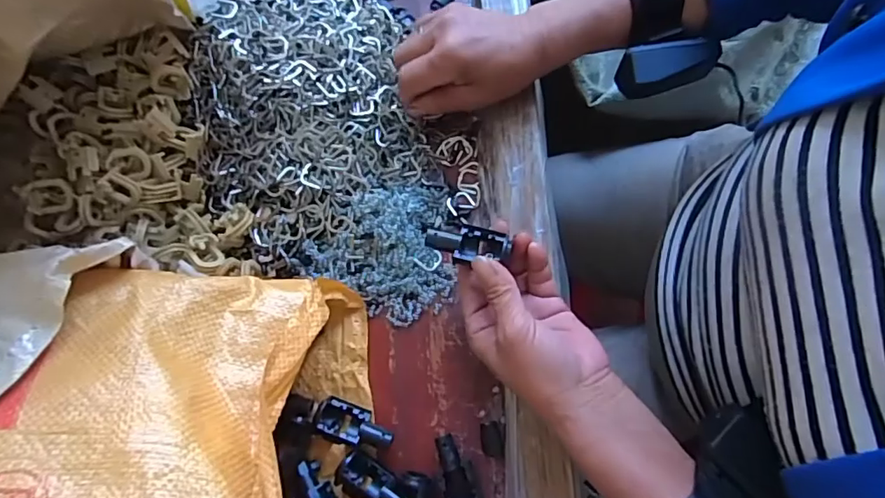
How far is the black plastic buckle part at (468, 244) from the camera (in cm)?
33.2
